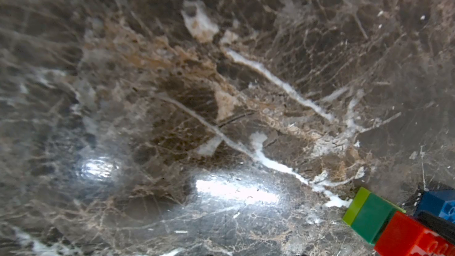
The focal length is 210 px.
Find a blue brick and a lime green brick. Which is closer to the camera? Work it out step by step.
Blue brick: pixel (446, 204), depth: about 20.0 cm
Lime green brick: pixel (363, 192), depth: about 16.9 cm
Depths: 16.9 < 20.0
Answer: lime green brick
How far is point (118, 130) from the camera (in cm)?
9.6
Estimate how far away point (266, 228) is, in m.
0.149
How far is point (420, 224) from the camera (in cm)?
13.2
